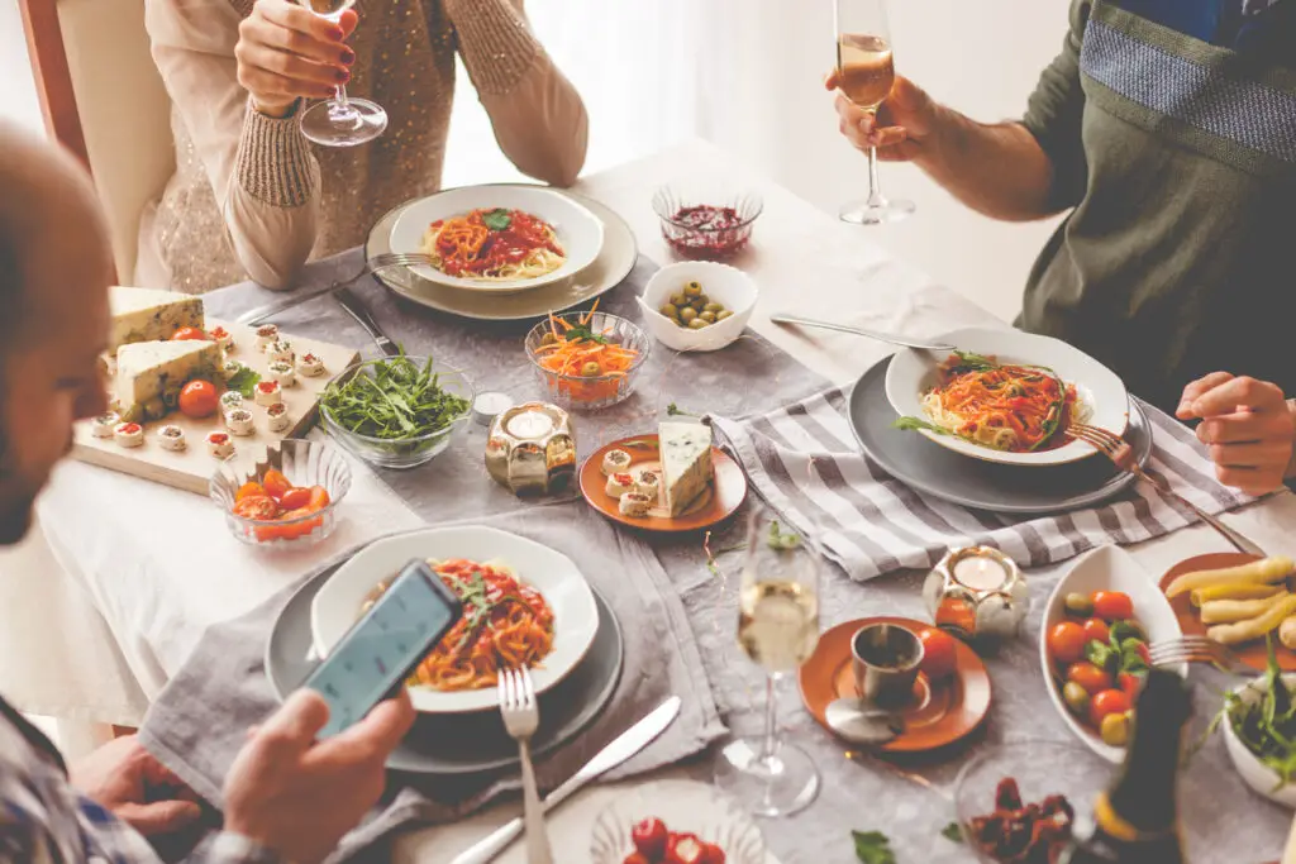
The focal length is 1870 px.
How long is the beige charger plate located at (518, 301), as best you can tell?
0.8 feet
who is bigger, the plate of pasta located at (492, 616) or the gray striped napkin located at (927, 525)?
the gray striped napkin
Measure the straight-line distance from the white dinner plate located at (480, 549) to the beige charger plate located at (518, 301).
1.4 feet
